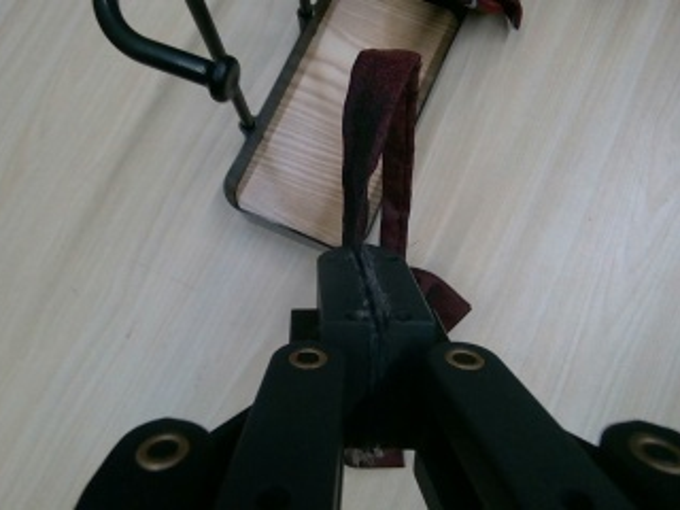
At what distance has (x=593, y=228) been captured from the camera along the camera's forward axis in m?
0.304

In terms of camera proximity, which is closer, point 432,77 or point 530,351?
point 530,351

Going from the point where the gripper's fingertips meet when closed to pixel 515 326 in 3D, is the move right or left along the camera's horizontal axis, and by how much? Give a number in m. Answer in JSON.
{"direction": "right", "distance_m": 0.105}

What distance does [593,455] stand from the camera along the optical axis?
62mm

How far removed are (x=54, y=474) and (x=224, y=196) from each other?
21.4cm

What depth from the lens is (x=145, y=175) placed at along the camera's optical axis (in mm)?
327

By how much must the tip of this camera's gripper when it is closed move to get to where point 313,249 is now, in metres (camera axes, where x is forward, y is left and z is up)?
(0.197, 0.023, 0.010)

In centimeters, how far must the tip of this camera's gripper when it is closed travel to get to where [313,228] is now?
19.3

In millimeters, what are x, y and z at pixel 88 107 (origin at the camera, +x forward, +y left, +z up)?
(342, 194, 114)

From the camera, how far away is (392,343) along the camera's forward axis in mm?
84

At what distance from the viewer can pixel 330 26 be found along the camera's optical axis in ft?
1.092

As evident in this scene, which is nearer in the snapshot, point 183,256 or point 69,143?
point 183,256

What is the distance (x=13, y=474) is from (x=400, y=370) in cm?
32.7

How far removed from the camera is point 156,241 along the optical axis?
31.6cm

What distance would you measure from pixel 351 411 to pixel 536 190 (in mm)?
270

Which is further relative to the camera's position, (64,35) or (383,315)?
(64,35)

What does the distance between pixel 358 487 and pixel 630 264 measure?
21.9cm

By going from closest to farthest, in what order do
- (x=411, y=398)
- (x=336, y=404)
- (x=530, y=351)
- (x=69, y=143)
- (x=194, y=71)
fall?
(x=336, y=404) → (x=411, y=398) → (x=194, y=71) → (x=530, y=351) → (x=69, y=143)

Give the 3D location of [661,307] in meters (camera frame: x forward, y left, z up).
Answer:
(0.291, -0.197, -0.032)

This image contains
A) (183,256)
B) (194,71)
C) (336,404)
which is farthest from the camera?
(183,256)

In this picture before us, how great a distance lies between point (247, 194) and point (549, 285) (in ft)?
0.670

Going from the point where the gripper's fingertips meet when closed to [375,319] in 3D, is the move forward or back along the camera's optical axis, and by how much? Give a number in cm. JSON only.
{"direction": "back", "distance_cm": 2.7}

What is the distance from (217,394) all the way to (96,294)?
0.365ft

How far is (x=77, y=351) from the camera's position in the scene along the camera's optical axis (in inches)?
11.90

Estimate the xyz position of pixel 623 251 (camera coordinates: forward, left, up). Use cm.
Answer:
(30.0, -17.9, 0.2)

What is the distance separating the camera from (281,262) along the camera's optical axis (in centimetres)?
30.9

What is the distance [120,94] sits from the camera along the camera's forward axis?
34.2 centimetres
